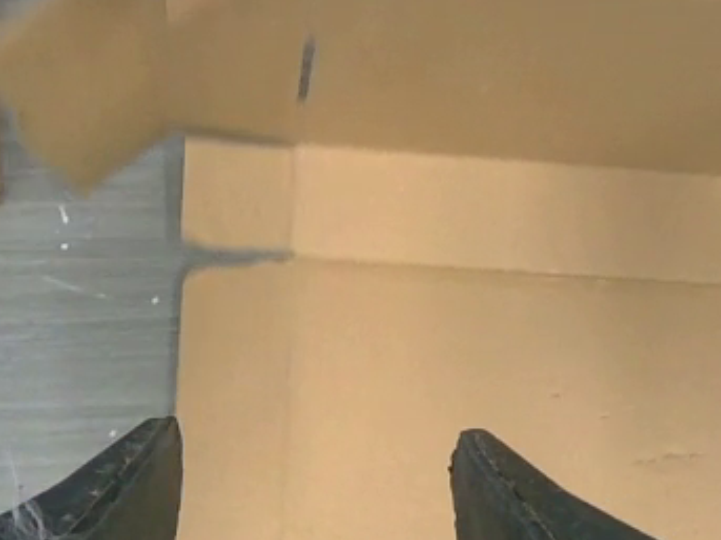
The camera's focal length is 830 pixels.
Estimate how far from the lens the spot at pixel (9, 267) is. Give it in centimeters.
42.6 cm
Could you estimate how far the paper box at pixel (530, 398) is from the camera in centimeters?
44.4 cm
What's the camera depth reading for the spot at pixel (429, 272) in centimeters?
44.9 cm
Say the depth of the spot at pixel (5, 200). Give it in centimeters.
43.1 cm
